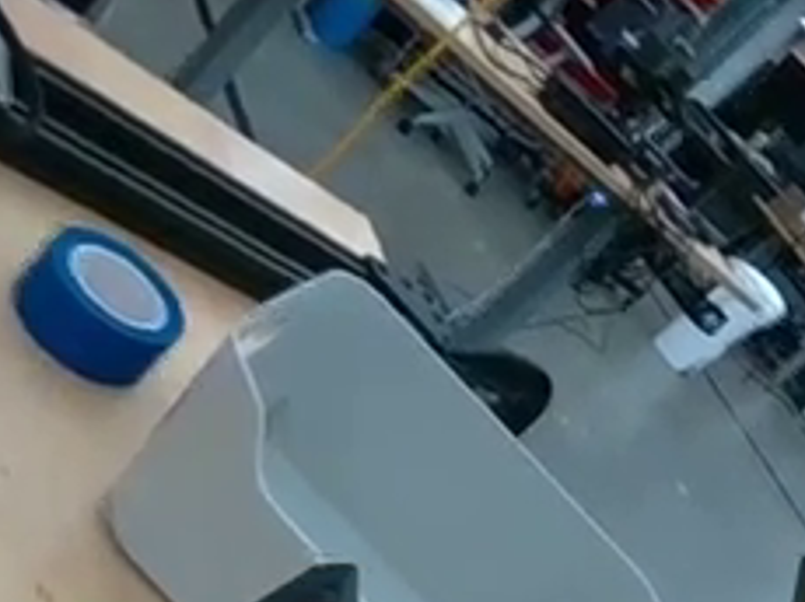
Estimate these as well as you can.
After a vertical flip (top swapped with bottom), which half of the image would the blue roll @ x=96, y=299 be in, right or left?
Left.

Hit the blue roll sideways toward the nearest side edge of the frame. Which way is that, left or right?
Left.

